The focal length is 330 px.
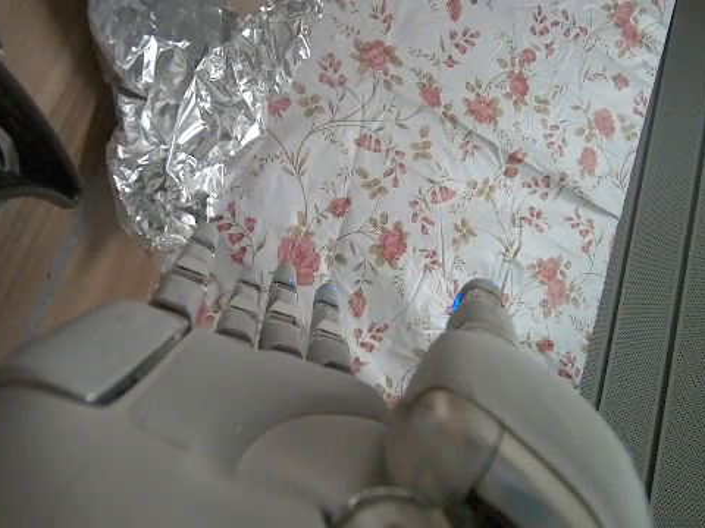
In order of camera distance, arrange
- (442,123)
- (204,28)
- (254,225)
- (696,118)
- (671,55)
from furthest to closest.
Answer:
(671,55) > (696,118) > (442,123) > (254,225) > (204,28)

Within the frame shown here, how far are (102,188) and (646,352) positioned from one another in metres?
1.648

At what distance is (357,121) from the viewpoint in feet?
2.058

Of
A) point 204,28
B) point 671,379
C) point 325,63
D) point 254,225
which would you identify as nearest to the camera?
point 204,28

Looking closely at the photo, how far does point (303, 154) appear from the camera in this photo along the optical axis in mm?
590

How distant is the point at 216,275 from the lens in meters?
0.529

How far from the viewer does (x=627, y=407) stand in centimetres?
125.3

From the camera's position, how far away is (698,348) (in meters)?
1.164

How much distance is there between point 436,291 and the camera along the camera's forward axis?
2.120 ft

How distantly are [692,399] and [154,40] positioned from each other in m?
1.596

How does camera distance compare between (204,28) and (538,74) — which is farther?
(538,74)

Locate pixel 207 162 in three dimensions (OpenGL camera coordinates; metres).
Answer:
(-0.131, 0.085, -0.284)

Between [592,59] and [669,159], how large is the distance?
0.990 meters

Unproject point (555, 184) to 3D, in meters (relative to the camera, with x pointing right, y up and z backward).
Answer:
(0.433, 0.158, -0.761)

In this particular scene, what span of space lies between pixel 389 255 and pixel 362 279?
0.069 meters

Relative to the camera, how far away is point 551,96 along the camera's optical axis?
76.7cm

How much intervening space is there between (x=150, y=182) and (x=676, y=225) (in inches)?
68.96

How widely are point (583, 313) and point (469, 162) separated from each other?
399mm

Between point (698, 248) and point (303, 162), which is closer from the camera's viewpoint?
point (303, 162)

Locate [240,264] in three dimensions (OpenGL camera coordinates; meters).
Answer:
(-0.193, -0.001, -0.539)

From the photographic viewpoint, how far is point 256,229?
21.59 inches

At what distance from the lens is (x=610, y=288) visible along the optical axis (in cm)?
146.2

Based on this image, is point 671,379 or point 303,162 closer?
point 303,162
